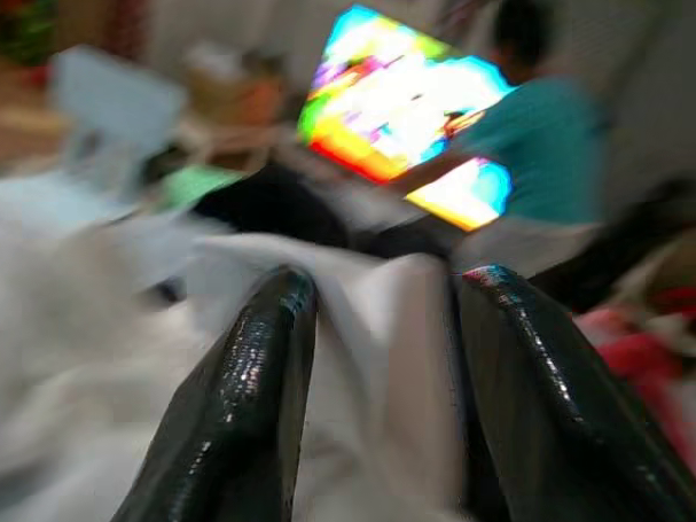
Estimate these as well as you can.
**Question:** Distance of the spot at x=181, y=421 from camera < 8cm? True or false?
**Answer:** True

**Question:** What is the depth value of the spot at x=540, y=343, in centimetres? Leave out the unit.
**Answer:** 6.8

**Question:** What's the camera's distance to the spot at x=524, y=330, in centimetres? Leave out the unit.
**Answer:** 7.1

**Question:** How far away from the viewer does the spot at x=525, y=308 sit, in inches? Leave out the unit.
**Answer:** 3.0

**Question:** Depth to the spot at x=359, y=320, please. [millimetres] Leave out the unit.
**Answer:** 95

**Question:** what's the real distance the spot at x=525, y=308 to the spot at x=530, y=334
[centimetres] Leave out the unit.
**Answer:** 0.7

